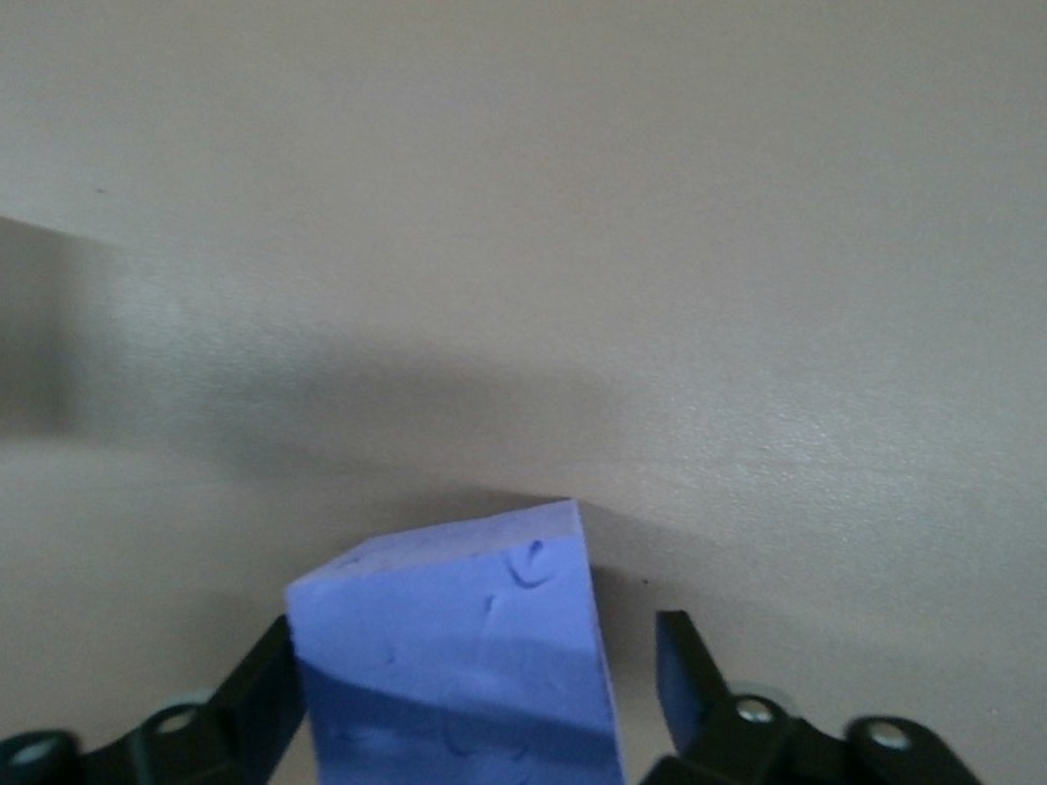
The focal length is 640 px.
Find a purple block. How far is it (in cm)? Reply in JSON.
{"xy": [449, 646], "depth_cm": 12.6}
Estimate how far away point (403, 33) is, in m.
0.197
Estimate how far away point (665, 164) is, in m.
0.192
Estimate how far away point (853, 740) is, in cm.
9.9
